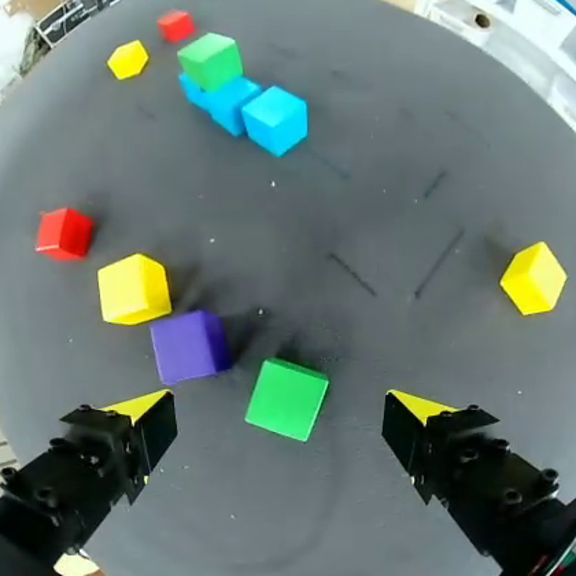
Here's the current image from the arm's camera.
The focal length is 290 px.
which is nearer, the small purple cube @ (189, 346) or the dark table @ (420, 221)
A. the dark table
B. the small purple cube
B
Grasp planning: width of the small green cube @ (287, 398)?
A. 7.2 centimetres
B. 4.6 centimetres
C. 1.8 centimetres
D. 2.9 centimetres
D
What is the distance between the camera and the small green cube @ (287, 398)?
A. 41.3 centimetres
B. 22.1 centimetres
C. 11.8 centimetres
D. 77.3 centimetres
C
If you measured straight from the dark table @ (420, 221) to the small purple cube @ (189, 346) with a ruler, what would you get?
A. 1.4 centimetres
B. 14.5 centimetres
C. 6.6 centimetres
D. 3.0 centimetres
B
